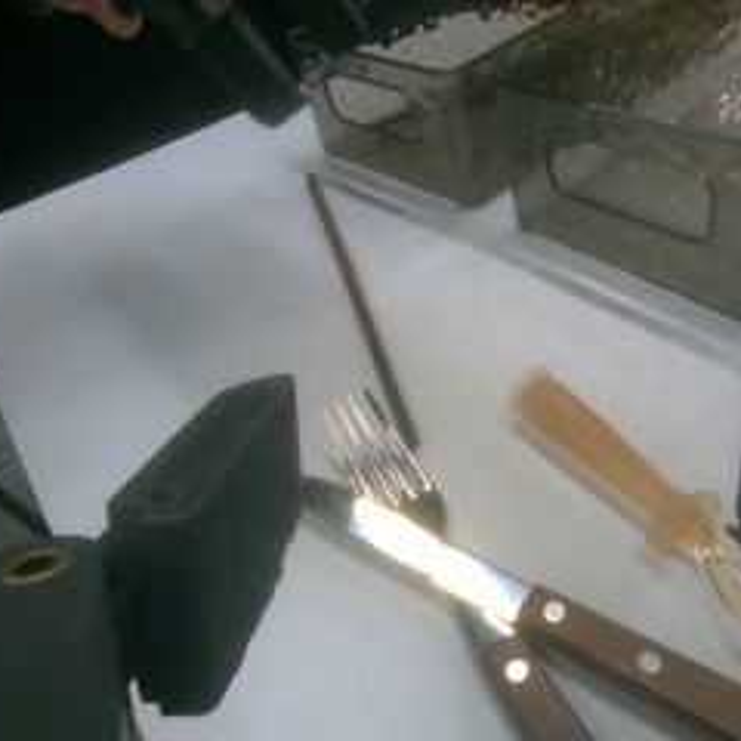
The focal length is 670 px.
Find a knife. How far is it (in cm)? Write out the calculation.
Location: (690, 690)
Edges: (553, 647), (575, 603)
Span in the image = √((575 - 553)² + (647 - 603)²) = 49 px
True span ≈ 1.3 cm
Depth = focal length × true span / span in the image = 670 × 1.3 / 49 = 17.8 cm
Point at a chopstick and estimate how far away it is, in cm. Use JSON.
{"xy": [313, 177], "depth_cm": 43.0}
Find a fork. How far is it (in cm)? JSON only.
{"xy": [390, 480], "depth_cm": 24.4}
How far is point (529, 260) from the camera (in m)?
0.328
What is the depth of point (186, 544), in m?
0.064
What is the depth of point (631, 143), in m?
0.256
